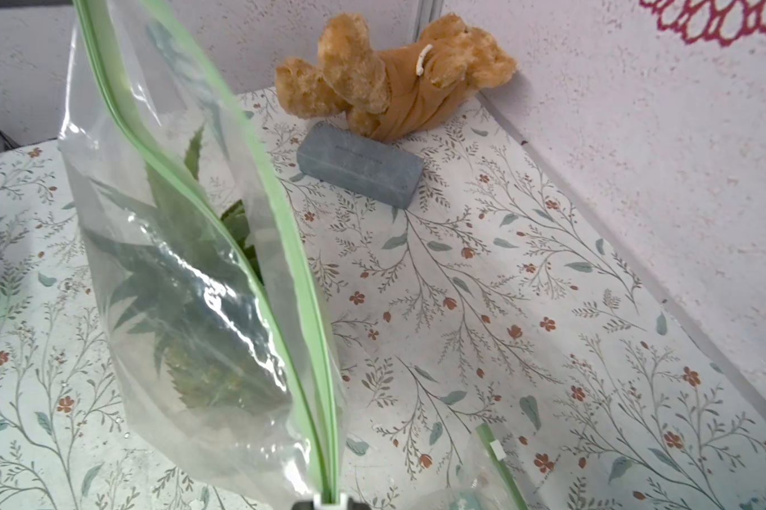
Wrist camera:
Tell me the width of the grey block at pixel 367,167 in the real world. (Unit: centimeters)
I'd estimate 7.1 centimeters.

